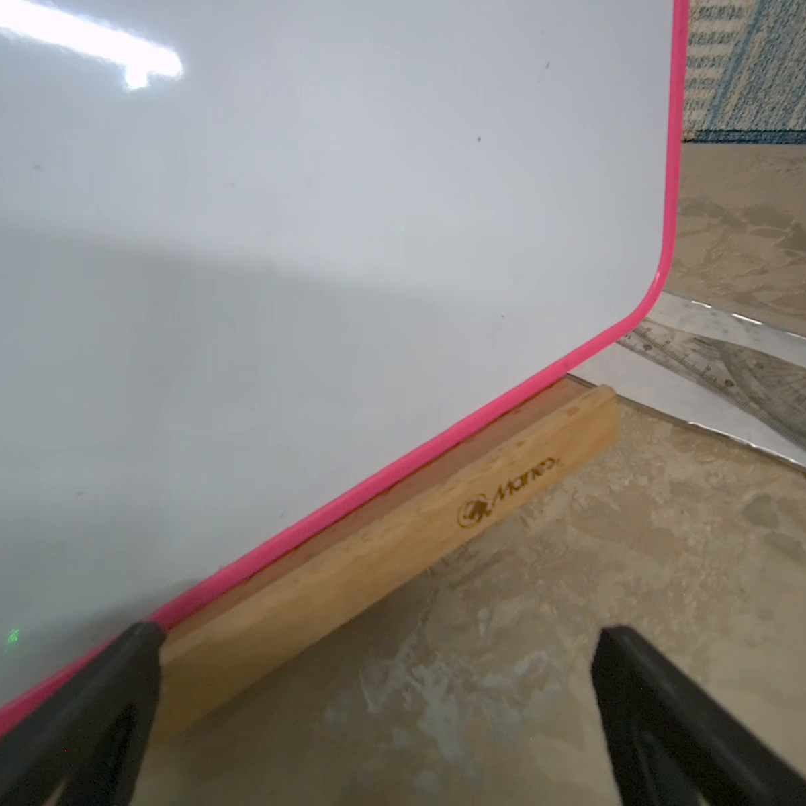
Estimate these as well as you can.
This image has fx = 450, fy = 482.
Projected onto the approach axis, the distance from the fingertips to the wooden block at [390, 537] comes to 0.024 m.
